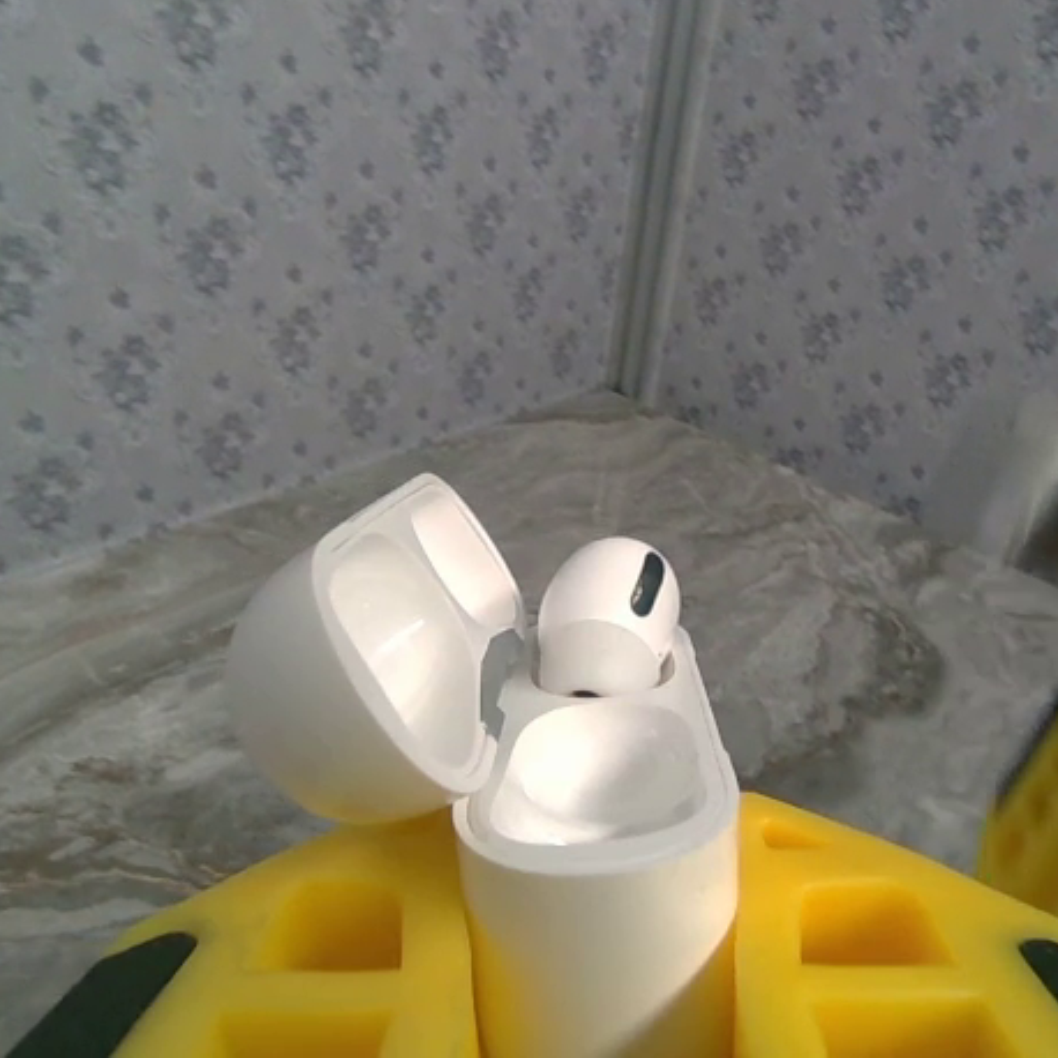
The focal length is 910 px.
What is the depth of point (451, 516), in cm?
9.2
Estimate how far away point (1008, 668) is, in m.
0.56
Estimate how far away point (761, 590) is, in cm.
60.5
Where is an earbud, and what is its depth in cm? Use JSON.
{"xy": [592, 652], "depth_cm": 8.1}
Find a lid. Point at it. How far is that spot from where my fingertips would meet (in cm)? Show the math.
Where the fingertips would meet: at (593, 839), depth: about 9.3 cm
Lid: at (356, 654), depth: about 6.9 cm
Ahead = object depth - fingertip depth = 6.9 - 9.3 = -2.4 cm
Right of the fingertips: about -1.9 cm
Down from the fingertips: about -2.3 cm
Total distance = sqrt(ahead^2 + right^2 + down^2) = sqrt((-2.4)^2 + (-1.9)^2 + (-2.3)^2) = 3.8 cm
